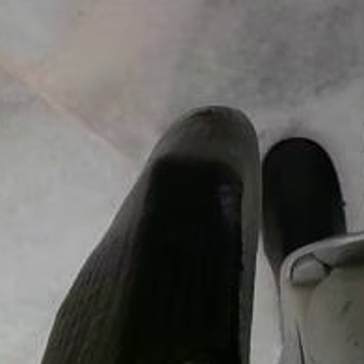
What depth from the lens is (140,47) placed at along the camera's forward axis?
0.652 m

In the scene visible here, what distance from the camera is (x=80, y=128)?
661 millimetres

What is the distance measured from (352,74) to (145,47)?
0.587 feet

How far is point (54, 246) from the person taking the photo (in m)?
0.668

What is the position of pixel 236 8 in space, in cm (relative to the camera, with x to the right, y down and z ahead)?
(4.7, -14.9, 64.1)

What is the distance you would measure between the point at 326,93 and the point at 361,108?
0.033m

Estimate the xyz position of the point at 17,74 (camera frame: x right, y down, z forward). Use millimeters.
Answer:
(-141, -93, 666)

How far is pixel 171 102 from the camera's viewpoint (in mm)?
651

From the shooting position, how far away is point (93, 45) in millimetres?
657

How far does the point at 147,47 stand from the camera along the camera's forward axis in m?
0.651

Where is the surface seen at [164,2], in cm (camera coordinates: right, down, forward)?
(-1.5, -15.4, 64.8)

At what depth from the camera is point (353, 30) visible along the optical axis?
24.86 inches

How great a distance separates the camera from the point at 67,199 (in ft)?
2.182

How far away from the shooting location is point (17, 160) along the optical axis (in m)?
0.669
